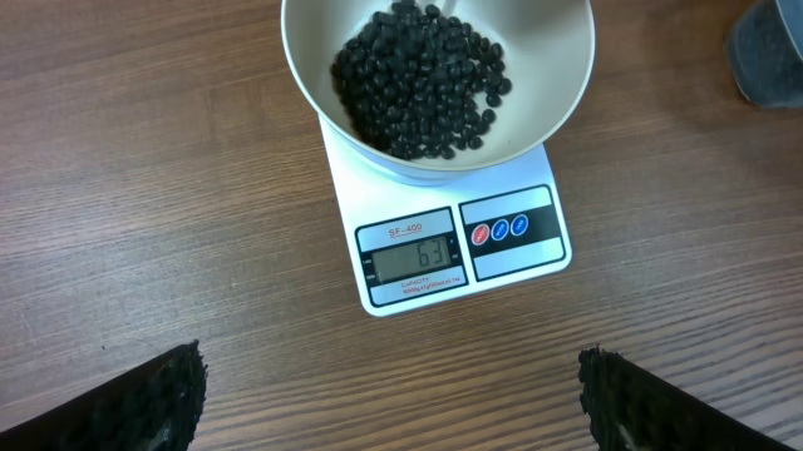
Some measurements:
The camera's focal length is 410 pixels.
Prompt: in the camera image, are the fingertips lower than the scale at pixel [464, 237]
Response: yes

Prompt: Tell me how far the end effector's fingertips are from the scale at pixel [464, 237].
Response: roughly 19.2 cm

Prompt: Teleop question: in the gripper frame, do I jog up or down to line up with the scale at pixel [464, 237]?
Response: down

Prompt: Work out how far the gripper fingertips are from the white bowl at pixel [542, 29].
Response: roughly 24.3 cm

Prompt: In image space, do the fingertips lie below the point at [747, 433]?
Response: no

